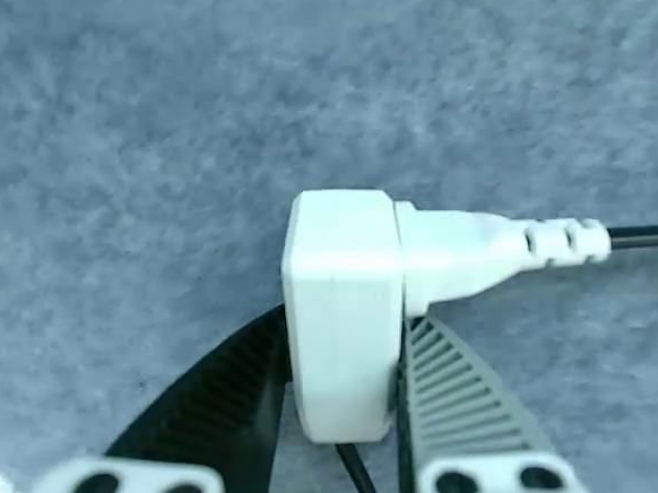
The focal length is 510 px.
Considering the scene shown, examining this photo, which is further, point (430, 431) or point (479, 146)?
point (479, 146)

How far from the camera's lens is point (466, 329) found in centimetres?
11.9

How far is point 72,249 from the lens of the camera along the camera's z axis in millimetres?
134

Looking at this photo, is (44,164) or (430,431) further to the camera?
(44,164)

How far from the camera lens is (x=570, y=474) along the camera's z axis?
0.073 metres

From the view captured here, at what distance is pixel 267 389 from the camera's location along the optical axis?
100 millimetres

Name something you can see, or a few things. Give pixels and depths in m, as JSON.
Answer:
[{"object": "white two-prong plug", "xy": [476, 253], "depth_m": 0.096}, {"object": "white outlet socket", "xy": [340, 304], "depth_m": 0.094}]

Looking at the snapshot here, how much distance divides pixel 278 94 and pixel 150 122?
31mm

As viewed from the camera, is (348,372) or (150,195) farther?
(150,195)

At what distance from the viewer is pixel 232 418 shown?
0.299 ft

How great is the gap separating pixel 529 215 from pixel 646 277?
0.090ft

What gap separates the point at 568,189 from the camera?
105mm

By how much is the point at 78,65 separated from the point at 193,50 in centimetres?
2.8

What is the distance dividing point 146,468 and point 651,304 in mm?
103

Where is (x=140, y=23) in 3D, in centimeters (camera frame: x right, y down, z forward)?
(-4.1, -4.8, 11.2)

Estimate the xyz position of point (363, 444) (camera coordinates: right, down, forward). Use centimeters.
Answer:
(0.9, 5.3, 13.6)

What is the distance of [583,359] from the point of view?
0.115 metres

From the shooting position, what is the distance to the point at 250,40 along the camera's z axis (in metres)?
0.108
